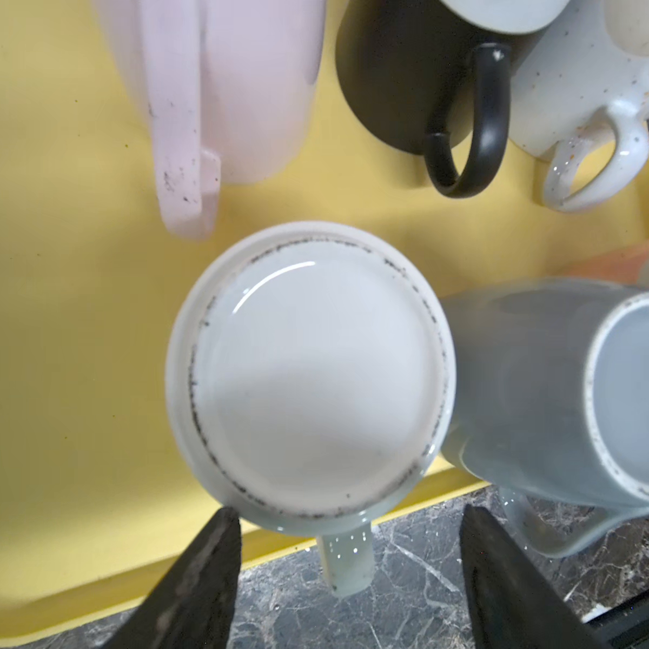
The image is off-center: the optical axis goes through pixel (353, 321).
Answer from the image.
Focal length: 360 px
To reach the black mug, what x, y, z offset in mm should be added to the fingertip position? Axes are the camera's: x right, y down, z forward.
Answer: 30, -150, 55
